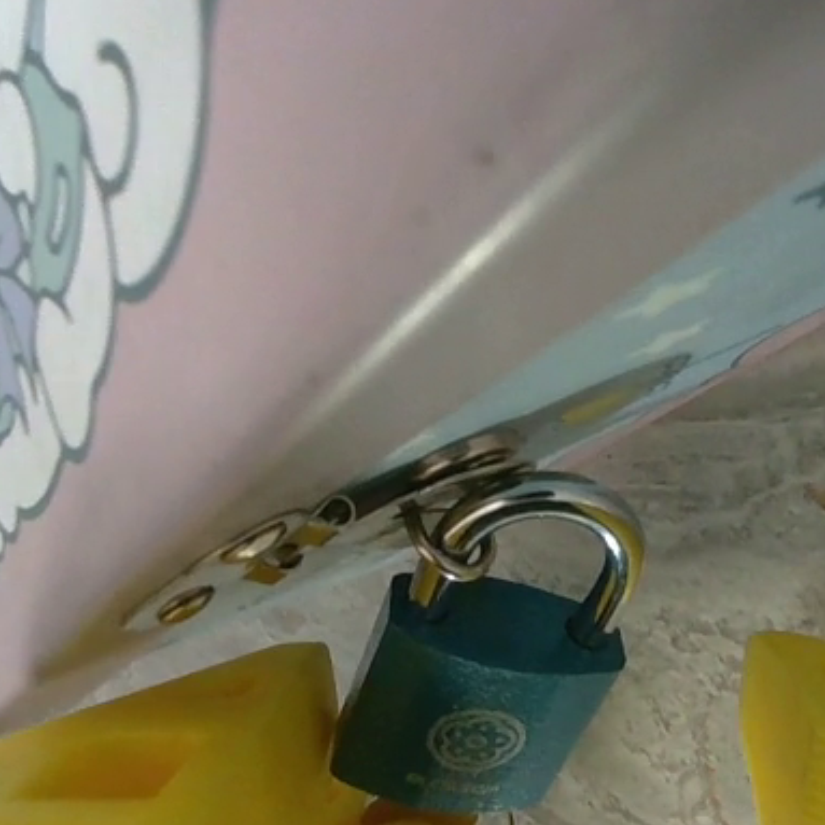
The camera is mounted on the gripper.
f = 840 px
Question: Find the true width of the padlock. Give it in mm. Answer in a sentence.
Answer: The estimated width of the padlock is 26 mm.

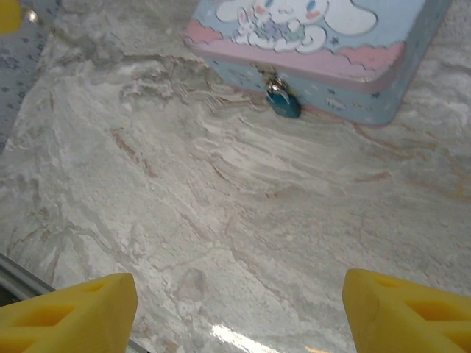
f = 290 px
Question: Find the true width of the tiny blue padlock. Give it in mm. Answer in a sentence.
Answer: The estimated width of the tiny blue padlock is 21 mm.

